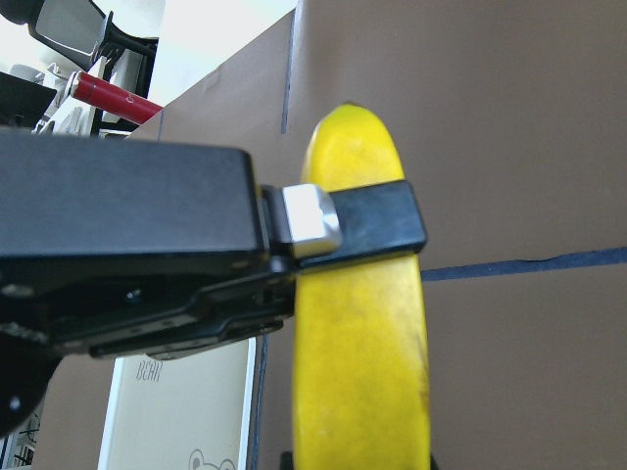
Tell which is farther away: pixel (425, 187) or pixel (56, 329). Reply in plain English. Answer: Pixel (425, 187), by depth.
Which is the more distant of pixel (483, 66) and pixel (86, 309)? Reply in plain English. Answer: The more distant is pixel (483, 66).
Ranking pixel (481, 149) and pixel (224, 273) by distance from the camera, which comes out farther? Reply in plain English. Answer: Probably pixel (481, 149).
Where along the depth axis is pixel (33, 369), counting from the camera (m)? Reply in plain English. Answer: Around 0.119 metres.
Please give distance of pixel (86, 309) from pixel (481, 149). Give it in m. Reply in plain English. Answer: About 0.328 metres, straight-line.
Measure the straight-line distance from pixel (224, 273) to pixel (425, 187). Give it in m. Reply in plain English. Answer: Close to 0.319 metres.
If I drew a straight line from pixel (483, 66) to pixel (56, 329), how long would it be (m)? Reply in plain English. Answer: Around 0.378 metres, point to point.
